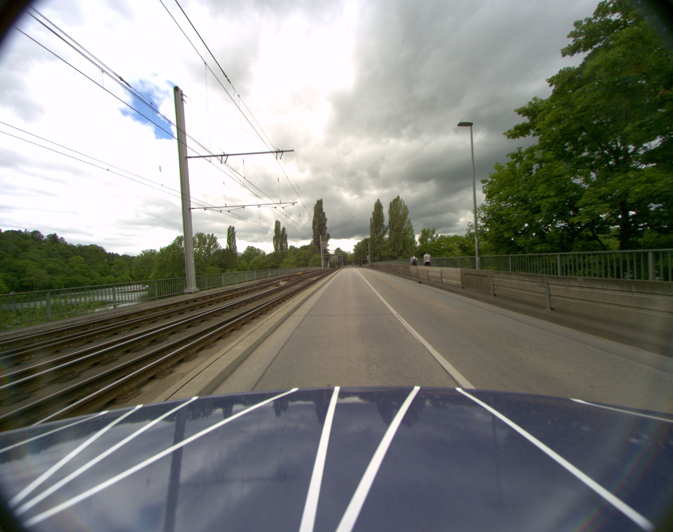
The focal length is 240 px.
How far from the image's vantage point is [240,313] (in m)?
8.58

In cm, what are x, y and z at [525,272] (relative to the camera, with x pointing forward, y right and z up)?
(1051, 833, -16)

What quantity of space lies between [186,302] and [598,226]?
16993 millimetres

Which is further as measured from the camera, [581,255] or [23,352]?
[581,255]

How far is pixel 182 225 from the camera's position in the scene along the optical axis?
1357cm

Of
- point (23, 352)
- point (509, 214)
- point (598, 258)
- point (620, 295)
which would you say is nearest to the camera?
point (620, 295)

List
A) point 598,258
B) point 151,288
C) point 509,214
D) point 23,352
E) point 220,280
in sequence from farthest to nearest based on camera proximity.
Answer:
point 220,280 → point 151,288 → point 509,214 → point 598,258 → point 23,352

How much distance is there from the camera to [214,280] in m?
16.8

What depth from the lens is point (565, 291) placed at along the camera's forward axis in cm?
500

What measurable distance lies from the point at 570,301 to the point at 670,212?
15.6 feet

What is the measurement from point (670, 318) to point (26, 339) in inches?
533

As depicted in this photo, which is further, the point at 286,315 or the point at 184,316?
the point at 184,316

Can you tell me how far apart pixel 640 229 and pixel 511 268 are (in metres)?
3.87

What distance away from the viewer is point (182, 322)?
775 centimetres

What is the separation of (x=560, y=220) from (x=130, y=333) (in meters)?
15.0

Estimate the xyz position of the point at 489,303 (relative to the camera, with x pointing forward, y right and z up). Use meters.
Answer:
(7.22, 4.64, -1.05)

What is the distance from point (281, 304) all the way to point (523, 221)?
10.3m

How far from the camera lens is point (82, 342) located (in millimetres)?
5322

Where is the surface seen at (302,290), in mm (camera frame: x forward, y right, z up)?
(14122, -2086, -1286)

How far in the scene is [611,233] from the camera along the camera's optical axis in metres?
8.46

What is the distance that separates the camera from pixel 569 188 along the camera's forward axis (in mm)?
8233

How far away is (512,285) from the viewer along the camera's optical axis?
6.56 metres

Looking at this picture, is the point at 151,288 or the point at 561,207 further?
the point at 151,288
